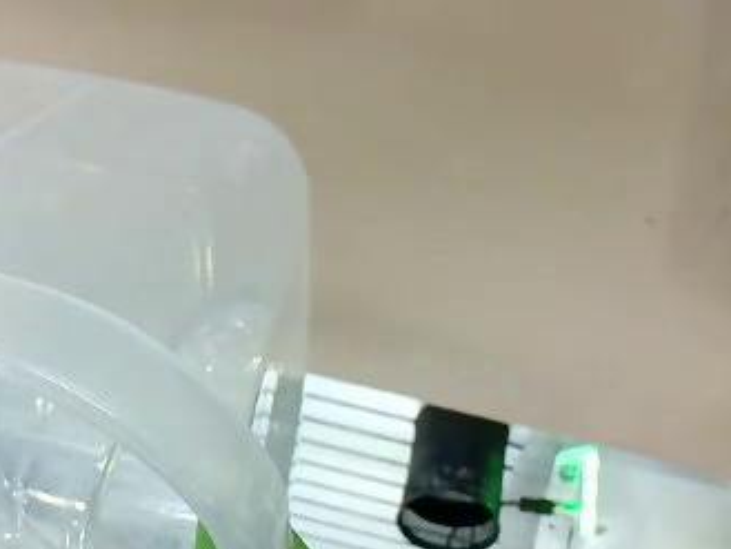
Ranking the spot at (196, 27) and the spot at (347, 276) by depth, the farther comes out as the spot at (347, 276).
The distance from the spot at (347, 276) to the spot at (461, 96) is 11.2 centimeters.
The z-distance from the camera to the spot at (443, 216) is 36.6 centimeters.
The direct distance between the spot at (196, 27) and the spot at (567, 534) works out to 48.8 centimeters.
